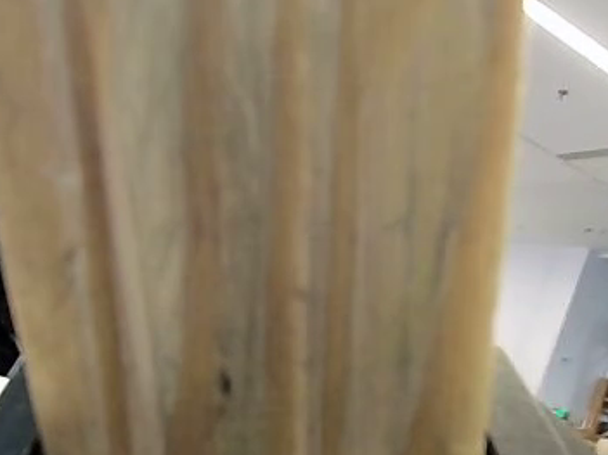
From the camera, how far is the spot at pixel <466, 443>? 2.3 inches.
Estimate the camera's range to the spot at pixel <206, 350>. 2.2 inches.
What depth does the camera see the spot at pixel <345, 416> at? 2.3 inches.
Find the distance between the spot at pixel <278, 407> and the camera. 2.3 inches.
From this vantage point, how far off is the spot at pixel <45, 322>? 2.2 inches.
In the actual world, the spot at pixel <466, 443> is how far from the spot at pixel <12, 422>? 2.1 inches.
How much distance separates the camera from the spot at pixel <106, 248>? 2.2 inches.
